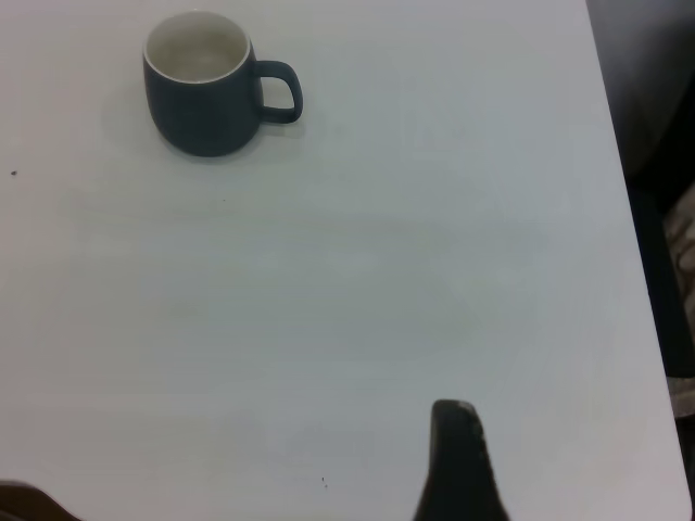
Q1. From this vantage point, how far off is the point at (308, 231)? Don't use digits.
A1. five hundred thirty-six millimetres

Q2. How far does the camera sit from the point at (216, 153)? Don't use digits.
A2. five hundred sixty-two millimetres

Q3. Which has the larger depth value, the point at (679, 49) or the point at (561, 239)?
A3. the point at (679, 49)

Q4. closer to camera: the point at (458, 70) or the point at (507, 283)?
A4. the point at (507, 283)

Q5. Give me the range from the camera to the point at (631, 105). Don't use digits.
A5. one thousand forty-one millimetres

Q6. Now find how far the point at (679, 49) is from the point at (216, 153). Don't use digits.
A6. seven hundred thirty millimetres

